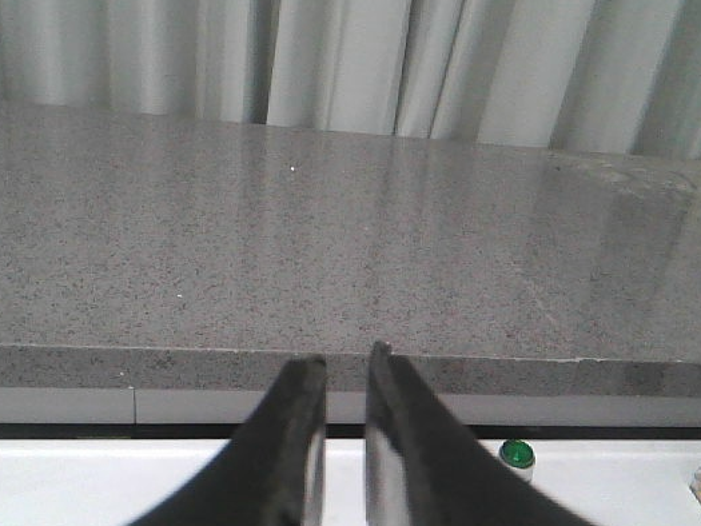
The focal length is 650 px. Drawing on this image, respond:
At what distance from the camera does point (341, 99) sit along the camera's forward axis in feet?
3.59

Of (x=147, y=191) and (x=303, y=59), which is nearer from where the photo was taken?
(x=147, y=191)

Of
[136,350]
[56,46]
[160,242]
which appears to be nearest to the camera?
[136,350]

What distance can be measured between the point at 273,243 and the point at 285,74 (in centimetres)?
46.8

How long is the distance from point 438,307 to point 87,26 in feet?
2.45

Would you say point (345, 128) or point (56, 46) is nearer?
point (56, 46)

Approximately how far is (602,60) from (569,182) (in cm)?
29.6

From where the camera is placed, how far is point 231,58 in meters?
1.04

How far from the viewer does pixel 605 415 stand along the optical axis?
622 mm

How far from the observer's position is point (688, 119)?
121.2cm

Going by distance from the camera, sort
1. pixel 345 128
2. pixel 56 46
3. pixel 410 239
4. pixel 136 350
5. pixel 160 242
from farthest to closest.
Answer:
1. pixel 345 128
2. pixel 56 46
3. pixel 410 239
4. pixel 160 242
5. pixel 136 350

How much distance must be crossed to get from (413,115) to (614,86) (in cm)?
37.3

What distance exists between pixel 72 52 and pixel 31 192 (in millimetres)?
381

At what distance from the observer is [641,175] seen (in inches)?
42.80

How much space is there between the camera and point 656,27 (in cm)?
110.9

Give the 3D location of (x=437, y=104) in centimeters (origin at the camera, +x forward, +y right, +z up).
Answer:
(113.2, 15.0, 27.4)

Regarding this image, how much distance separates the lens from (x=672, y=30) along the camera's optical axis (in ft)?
3.64

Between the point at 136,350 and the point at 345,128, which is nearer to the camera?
the point at 136,350

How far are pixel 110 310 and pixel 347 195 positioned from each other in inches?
14.89

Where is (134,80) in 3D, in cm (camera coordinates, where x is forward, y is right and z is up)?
(105.5, -35.0, 29.5)

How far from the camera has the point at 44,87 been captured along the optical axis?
3.379 ft

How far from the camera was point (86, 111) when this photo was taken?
103.1cm

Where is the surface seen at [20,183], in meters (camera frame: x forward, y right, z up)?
(0.753, -0.379, 0.091)
